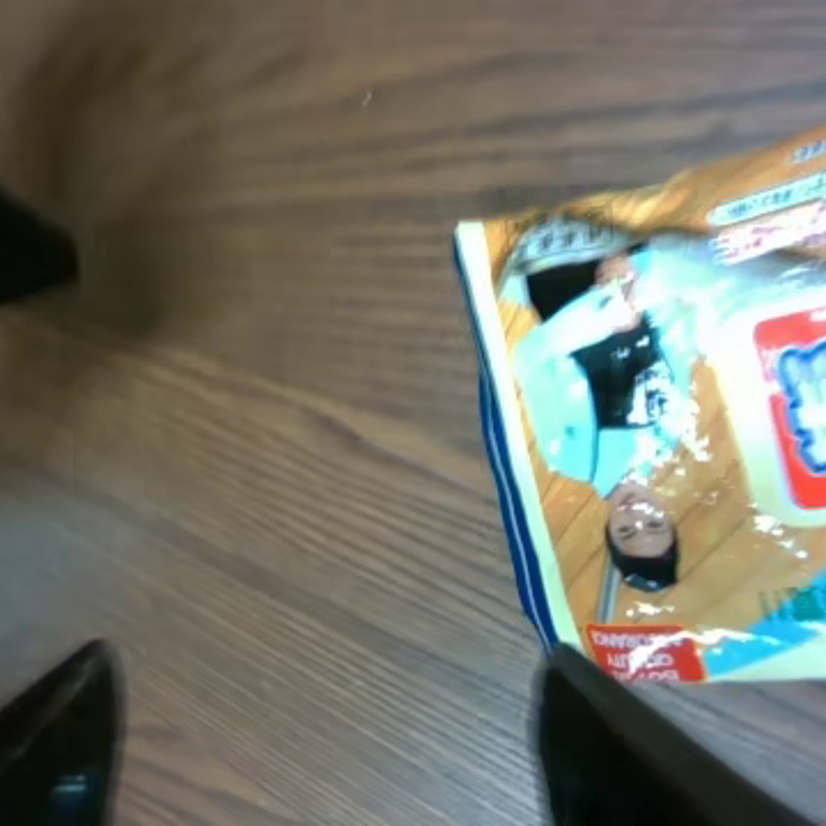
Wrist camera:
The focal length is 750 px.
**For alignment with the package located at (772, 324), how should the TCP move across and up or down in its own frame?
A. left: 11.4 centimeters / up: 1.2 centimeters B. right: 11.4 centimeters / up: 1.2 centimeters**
B

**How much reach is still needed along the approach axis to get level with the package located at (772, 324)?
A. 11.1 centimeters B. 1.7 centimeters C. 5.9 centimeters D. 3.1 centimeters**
A

